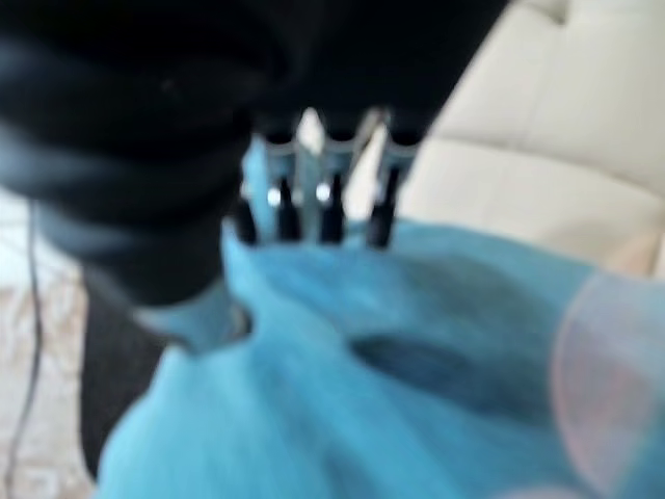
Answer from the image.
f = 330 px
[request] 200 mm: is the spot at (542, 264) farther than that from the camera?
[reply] No.
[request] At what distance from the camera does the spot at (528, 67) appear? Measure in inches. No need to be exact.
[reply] 13 in.
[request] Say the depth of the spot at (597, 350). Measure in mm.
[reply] 140 mm.
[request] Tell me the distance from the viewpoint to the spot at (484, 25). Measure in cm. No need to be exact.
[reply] 6 cm.
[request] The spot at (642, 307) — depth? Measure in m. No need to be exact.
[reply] 0.16 m.
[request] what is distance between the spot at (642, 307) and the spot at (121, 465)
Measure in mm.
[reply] 231 mm.
